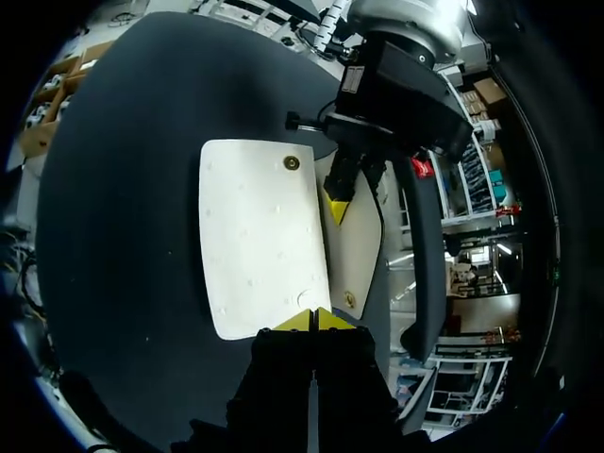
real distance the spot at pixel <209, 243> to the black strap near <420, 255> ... 98 cm
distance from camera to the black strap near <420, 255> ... 91 cm
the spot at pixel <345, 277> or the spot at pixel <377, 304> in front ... the spot at pixel <345, 277>
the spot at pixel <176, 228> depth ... 18 cm
